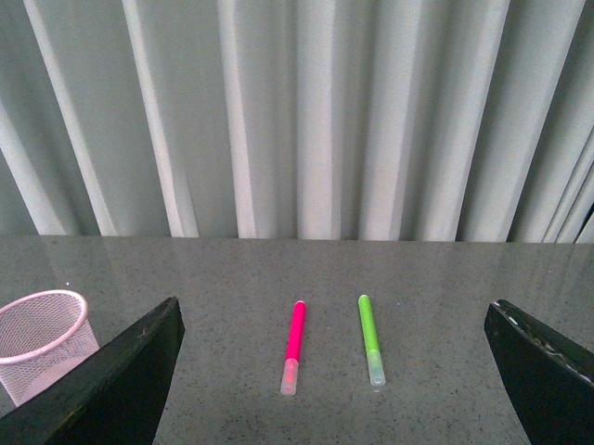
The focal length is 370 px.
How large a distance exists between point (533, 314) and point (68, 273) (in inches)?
26.65

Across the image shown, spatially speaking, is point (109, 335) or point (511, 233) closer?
point (109, 335)

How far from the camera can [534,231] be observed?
2.091ft

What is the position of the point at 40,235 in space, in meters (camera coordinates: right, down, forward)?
(-0.474, 0.015, 0.675)

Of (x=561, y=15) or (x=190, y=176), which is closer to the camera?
(x=561, y=15)

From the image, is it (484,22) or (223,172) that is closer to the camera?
(484,22)

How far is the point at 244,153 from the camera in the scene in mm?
577

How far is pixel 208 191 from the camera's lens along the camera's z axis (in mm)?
655

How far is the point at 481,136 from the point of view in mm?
584

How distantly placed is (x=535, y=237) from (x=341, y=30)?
0.481 metres

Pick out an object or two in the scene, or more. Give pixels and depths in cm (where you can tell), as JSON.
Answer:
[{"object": "cup", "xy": [42, 341]}, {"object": "pink pen", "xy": [292, 345], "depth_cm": 42.3}]

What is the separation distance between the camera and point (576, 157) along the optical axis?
1.794ft

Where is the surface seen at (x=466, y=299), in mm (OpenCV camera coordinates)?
(234, 101, 510)

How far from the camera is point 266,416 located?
0.360 metres

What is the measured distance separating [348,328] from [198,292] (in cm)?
21.9

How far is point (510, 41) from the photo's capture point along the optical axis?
506 mm

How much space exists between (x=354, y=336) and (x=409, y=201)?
0.292 meters

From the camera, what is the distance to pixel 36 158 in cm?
60.4
